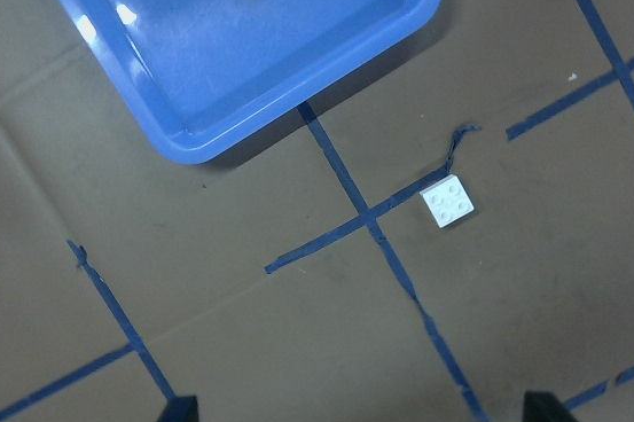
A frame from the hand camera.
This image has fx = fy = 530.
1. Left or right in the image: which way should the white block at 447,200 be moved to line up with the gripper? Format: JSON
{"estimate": "left"}
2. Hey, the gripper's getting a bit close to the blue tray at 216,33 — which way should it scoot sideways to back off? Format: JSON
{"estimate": "right"}
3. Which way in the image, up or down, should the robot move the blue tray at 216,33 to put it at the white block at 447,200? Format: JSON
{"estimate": "down"}
